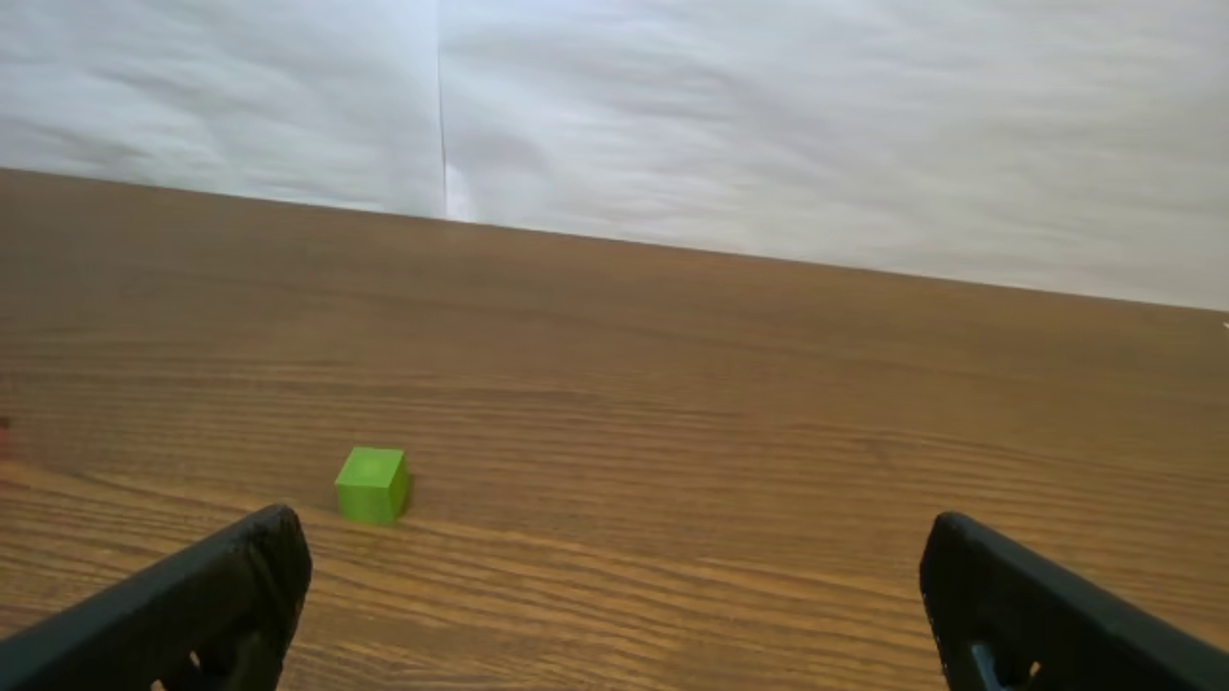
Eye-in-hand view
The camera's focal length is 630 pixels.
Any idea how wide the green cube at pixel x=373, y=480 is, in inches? about 1.4 inches
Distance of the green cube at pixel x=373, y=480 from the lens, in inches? about 12.1 inches
